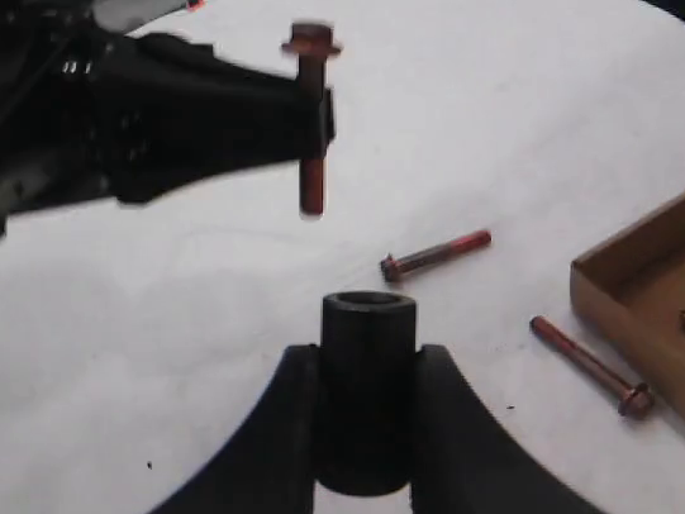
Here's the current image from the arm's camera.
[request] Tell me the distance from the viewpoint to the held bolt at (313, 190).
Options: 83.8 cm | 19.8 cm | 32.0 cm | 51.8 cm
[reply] 19.8 cm
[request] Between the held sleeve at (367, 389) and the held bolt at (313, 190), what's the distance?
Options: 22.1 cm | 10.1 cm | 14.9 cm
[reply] 10.1 cm
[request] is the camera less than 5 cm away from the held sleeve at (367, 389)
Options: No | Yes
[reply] No
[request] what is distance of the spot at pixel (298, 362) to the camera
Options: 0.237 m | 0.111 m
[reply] 0.111 m
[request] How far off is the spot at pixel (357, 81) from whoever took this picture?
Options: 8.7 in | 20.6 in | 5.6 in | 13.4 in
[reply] 20.6 in
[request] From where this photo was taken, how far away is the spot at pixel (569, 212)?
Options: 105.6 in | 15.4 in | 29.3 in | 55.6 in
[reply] 15.4 in
